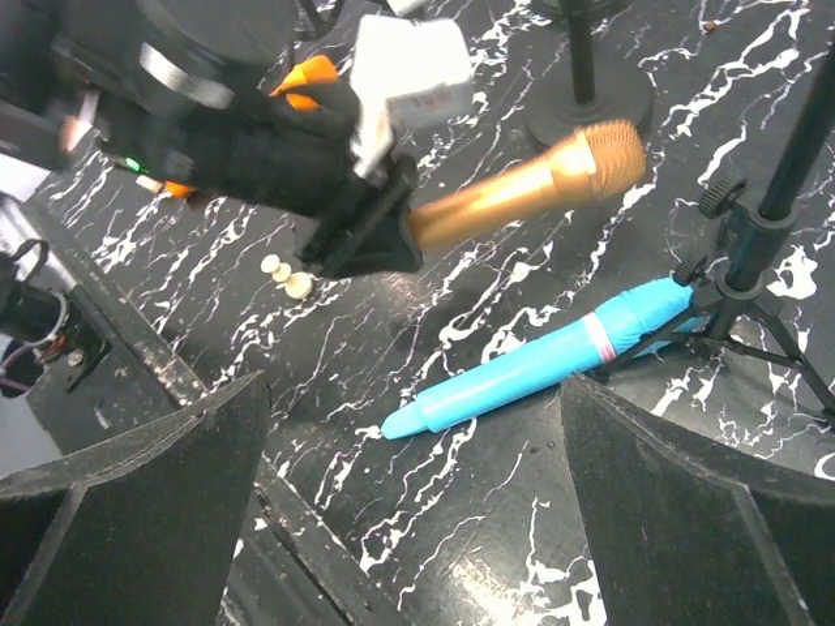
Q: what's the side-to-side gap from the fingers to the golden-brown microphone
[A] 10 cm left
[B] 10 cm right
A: B
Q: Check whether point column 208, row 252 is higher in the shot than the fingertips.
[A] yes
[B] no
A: A
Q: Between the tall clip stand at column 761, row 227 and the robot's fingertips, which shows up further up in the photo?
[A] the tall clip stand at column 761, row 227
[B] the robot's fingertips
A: A
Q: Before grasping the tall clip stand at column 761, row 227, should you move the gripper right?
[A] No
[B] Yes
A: B
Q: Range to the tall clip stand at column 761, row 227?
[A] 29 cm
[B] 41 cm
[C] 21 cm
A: C
